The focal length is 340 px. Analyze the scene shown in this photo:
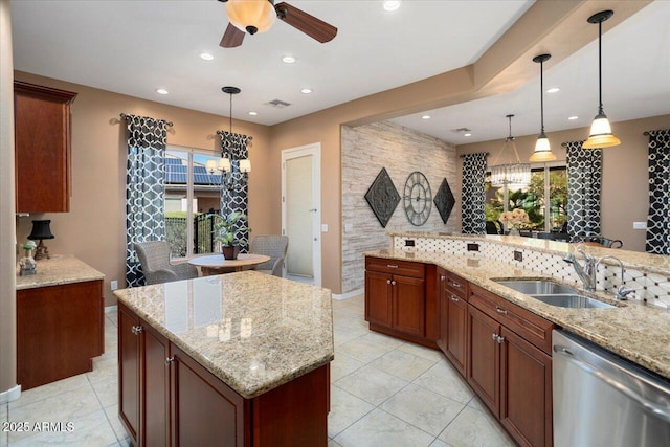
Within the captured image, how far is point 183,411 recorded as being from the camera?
1.27 m

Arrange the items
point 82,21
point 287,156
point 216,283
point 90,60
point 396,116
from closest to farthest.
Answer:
point 216,283, point 82,21, point 90,60, point 396,116, point 287,156

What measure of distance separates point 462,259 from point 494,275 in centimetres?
84

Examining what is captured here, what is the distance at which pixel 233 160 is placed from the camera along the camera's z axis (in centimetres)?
544

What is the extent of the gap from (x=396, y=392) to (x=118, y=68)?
4176 mm

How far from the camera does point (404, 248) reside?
405 cm

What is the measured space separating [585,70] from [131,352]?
4.92 meters

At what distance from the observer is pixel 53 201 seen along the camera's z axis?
9.61ft

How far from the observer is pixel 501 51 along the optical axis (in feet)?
9.82

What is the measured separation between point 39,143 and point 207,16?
1.78 metres

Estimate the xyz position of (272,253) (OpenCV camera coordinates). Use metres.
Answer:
(-0.92, 0.45, 4.97)

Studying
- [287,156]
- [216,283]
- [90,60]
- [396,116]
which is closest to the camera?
[216,283]

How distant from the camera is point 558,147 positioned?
6.48 meters

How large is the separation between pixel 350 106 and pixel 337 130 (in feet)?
1.26

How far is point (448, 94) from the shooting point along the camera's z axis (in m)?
3.74

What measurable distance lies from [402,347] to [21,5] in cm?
425

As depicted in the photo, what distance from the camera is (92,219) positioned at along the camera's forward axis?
4.22 m

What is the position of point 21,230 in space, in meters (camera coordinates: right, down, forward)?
(-3.44, 0.08, 3.71)

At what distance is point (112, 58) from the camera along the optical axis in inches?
133

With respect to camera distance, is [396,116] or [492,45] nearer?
[492,45]

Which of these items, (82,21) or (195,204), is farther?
(195,204)

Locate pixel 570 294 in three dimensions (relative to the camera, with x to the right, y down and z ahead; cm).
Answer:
(148, 45, 212)

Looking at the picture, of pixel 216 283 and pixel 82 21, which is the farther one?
pixel 82 21
